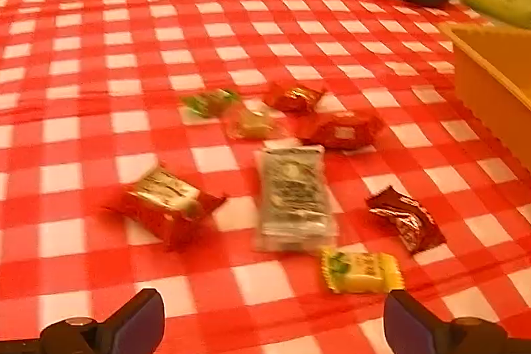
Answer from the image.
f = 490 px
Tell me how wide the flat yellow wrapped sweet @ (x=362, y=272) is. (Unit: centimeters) about 2.4 cm
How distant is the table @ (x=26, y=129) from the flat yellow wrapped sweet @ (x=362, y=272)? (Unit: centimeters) about 27.0 cm
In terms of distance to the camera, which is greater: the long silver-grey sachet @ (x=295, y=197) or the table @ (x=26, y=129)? the table
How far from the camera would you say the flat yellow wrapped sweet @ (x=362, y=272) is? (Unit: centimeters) about 26.7 cm
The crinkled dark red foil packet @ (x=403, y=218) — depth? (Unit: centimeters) about 30.3 cm
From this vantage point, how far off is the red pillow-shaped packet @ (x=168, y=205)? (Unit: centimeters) about 26.8 cm
